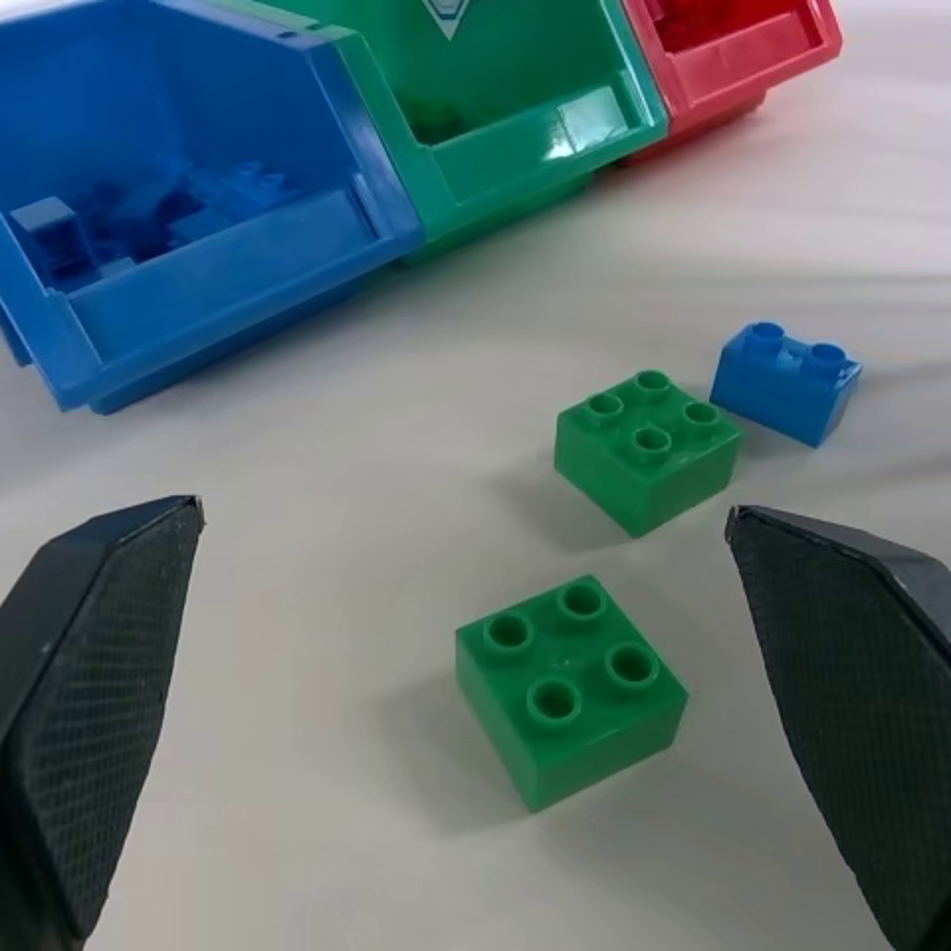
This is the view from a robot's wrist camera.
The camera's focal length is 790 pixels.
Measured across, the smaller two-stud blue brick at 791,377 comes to 3.3 centimeters.
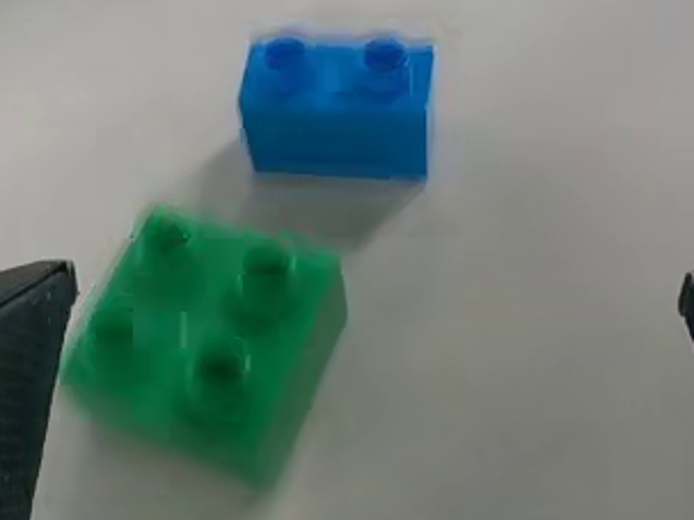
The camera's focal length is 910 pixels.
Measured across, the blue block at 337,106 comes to 3.2 centimeters.
